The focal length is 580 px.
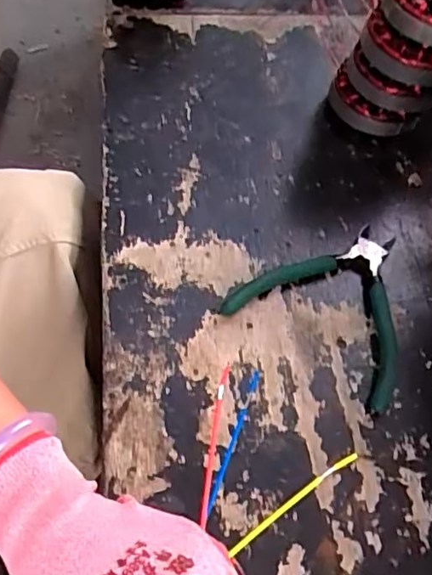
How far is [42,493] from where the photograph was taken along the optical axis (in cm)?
26.4

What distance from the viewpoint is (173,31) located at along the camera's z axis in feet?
1.947

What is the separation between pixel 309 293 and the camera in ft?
1.431

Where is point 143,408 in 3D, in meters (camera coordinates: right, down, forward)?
(-0.047, 0.078, 0.370)

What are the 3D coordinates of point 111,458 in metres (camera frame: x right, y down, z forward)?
(-0.063, 0.103, 0.348)

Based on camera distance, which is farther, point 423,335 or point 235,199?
point 235,199

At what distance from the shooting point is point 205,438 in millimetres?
364

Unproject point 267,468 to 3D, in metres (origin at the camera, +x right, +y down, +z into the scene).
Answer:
(0.032, 0.113, 0.360)

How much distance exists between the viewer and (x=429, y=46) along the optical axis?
0.441 meters

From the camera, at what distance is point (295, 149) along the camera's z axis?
51.4cm

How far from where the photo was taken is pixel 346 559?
0.335 meters

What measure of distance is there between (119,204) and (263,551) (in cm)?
27.6

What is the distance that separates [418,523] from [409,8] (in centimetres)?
35.6

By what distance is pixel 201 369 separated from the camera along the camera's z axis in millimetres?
390

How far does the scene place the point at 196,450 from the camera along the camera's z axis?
1.181 ft

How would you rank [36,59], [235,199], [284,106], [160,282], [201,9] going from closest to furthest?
[160,282] < [235,199] < [284,106] < [201,9] < [36,59]

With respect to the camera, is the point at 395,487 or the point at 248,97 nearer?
the point at 395,487

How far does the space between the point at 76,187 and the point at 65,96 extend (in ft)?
3.315

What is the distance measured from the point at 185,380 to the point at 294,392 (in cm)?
7.3

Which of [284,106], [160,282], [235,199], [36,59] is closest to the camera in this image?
[160,282]

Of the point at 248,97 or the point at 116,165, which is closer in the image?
the point at 116,165

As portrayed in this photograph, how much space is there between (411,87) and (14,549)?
1.422 ft

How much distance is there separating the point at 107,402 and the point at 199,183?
20.3cm
